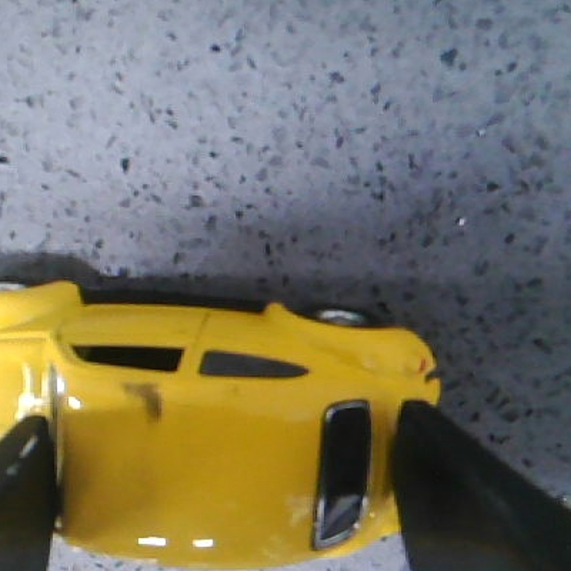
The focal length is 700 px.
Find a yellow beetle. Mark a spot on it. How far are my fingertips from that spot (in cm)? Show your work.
Where the fingertips would meet: at (238, 463), depth ≈ 11.7 cm
Yellow beetle: at (221, 436), depth ≈ 10.9 cm
Ahead = object depth − fingertip depth = 10.9 − 11.7 = -0.8 cm
Right of the fingertips ≈ -0.3 cm
Down from the fingertips ≈ -0.6 cm
Total distance = √(ahead² + right² + down²) = √((-0.8)² + (-0.3)² + (-0.6)²) = 1.0 cm
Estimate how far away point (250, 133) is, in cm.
14.2
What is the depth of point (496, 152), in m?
0.139
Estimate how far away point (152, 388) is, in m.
0.110
